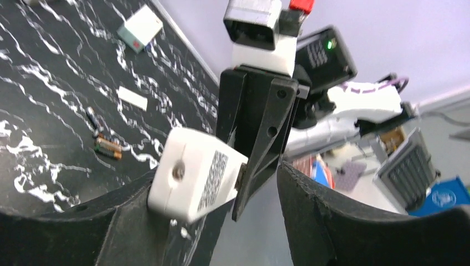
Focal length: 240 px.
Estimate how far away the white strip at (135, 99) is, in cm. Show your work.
Actual size ≈ 6.3 cm
Endpoints: (117, 91), (147, 105)
Size in pixels = sqrt((147 - 117)^2 + (105 - 91)^2) = 33 px
Depth = focal length * actual size / size in pixels = 240 * 6.3 / 33 = 45.8 cm
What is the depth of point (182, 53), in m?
0.665
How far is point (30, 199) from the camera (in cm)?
30.0
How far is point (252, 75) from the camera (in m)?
0.210
